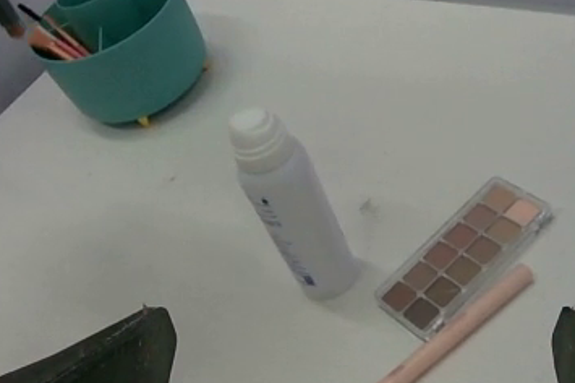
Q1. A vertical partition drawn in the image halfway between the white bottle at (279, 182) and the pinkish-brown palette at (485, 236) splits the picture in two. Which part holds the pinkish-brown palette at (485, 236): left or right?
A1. Right

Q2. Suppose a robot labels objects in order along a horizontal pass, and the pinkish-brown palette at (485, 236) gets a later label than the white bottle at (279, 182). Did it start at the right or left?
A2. Left

